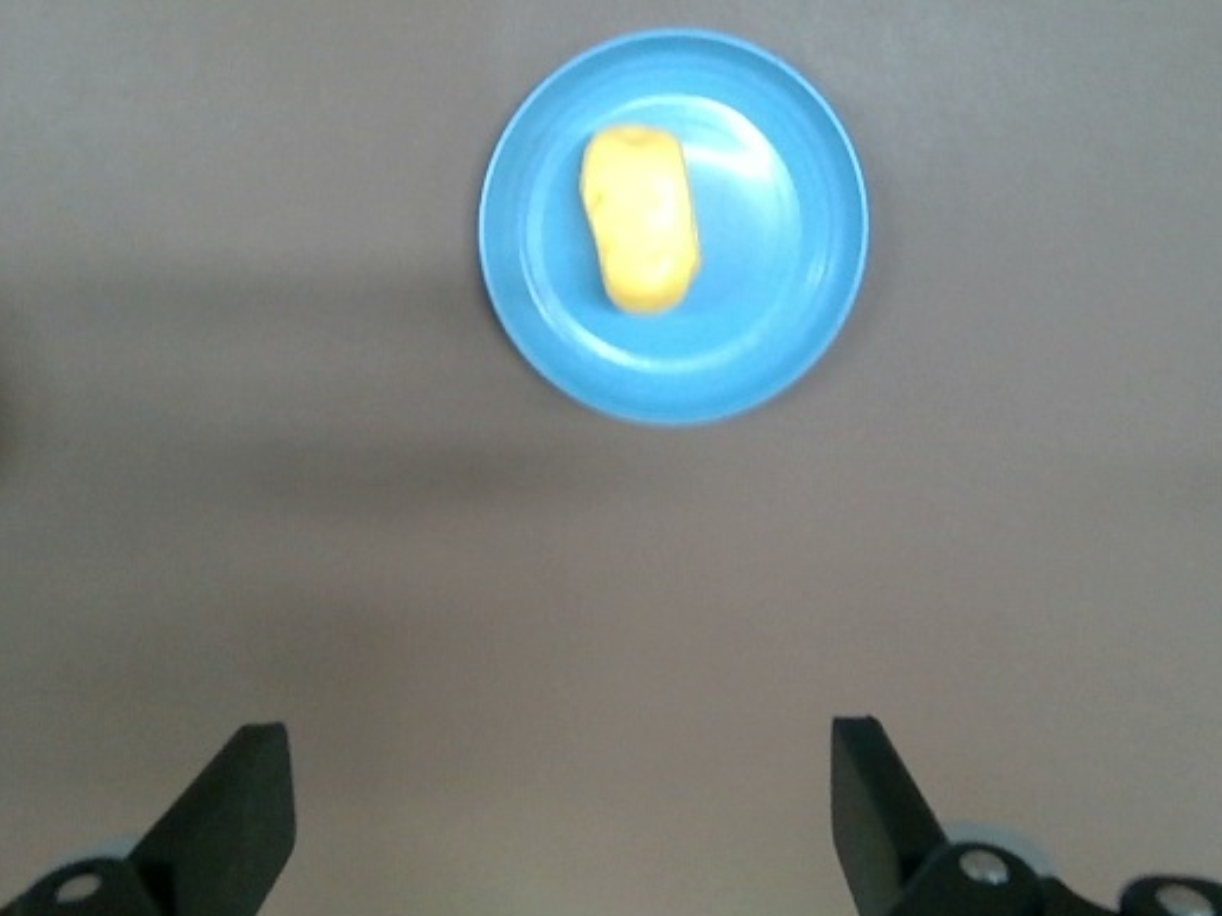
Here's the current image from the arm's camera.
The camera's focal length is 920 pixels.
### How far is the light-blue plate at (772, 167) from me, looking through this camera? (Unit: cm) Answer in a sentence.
From where the picture was taken, the light-blue plate at (772, 167) is about 47.0cm away.

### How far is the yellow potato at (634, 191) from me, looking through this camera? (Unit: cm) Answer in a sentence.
From where the picture was taken, the yellow potato at (634, 191) is about 43.0cm away.

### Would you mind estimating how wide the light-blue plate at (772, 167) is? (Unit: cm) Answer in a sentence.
Width-wise, the light-blue plate at (772, 167) comes in at 19.7cm.

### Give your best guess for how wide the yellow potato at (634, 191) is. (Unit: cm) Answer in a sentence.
The width of the yellow potato at (634, 191) is 4.9cm.

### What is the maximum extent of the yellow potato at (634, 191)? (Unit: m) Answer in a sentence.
In the real world, the longest dimension of the yellow potato at (634, 191) is about 0.089m.

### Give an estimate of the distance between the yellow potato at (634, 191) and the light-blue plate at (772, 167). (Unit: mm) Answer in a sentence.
The yellow potato at (634, 191) and the light-blue plate at (772, 167) sit about 84mm from each other.

